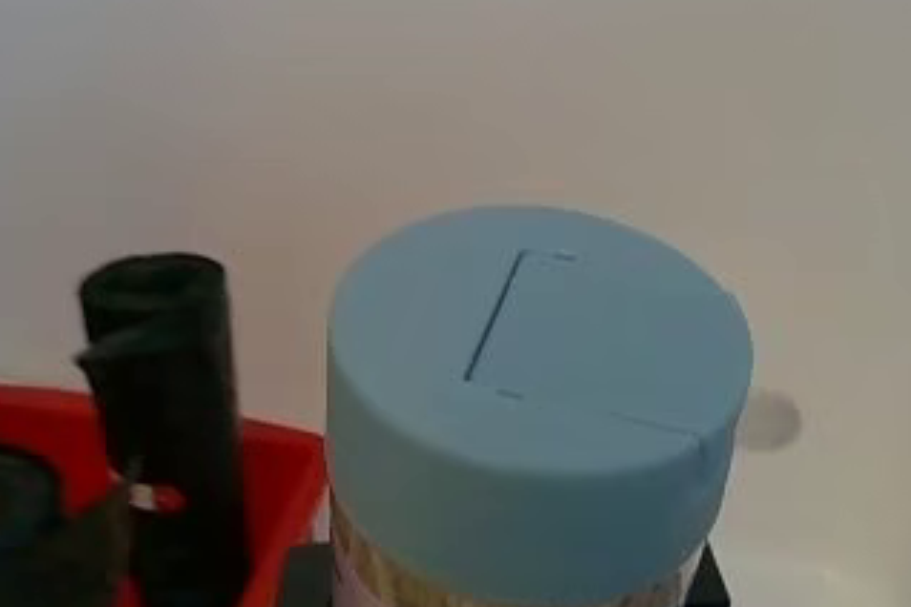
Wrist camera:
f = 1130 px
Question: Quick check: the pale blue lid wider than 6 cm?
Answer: no

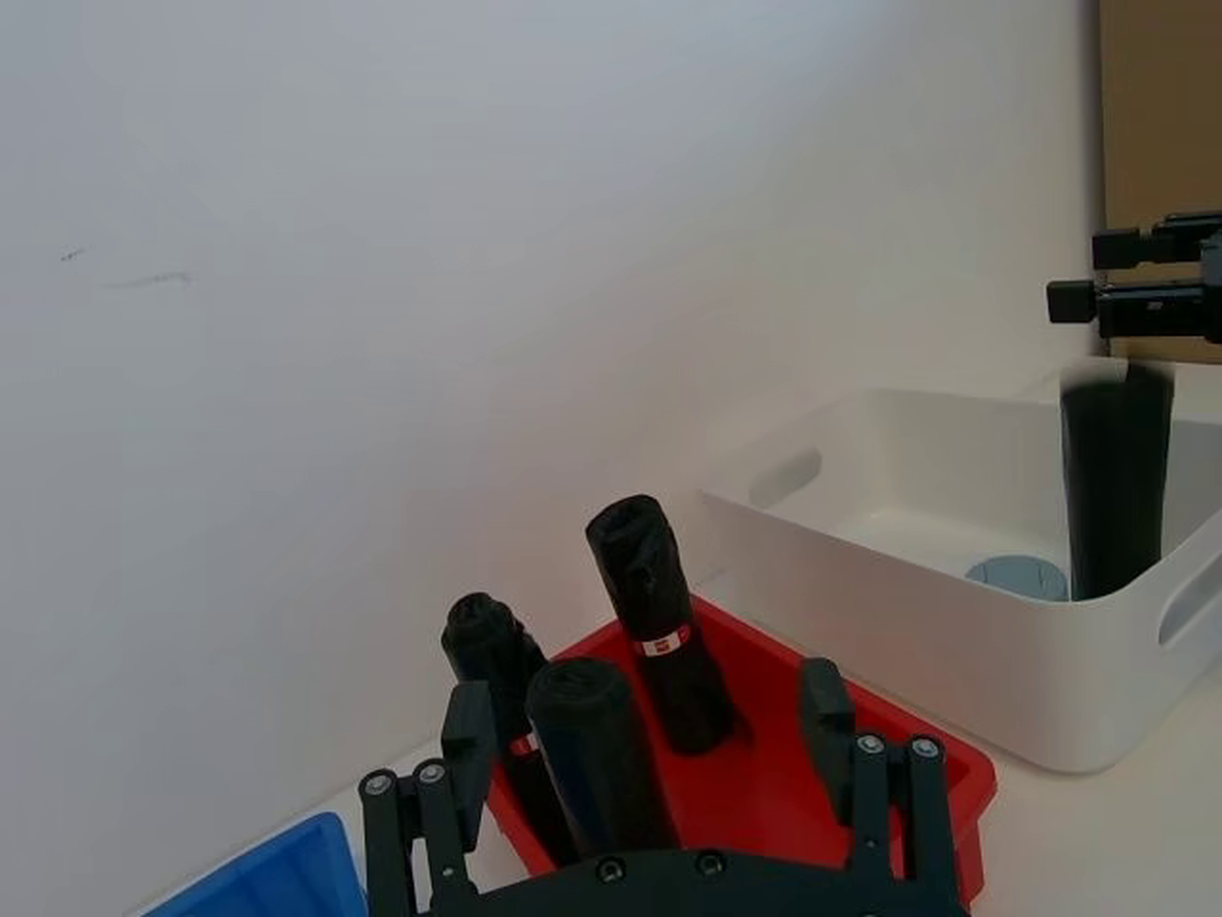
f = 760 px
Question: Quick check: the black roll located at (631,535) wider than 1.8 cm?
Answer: yes

